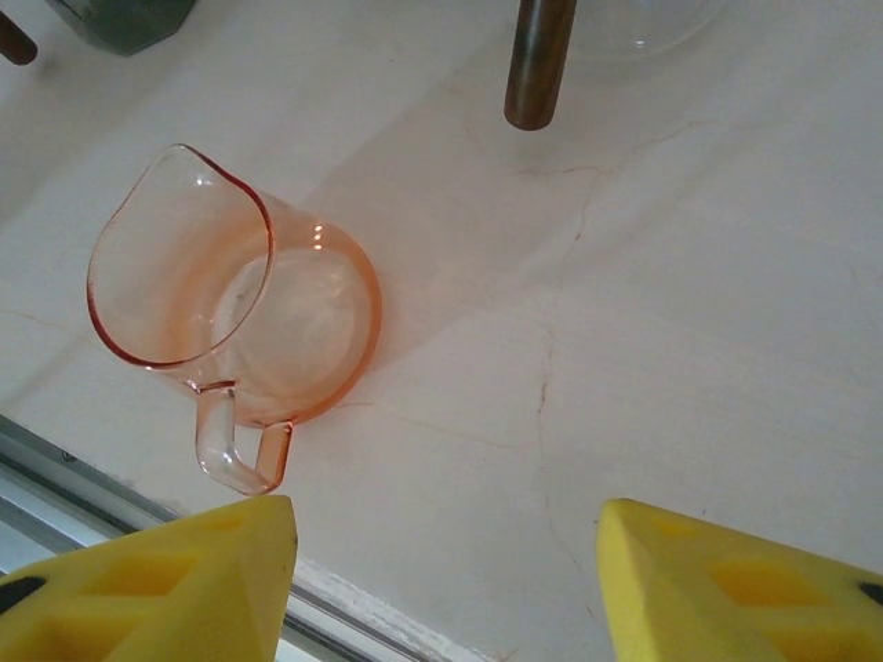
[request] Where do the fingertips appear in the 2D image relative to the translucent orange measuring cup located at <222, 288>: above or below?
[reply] In the 2D image, the fingertips are below the translucent orange measuring cup located at <222, 288>.
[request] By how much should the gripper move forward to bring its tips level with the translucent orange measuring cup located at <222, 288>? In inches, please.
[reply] 7.5 in.
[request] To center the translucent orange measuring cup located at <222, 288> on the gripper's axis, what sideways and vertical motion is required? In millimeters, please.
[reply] Shift 116 mm left and 35 mm down.
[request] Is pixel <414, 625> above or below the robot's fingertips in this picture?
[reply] Pixel <414, 625> appears below the robot's fingertips in the picture.
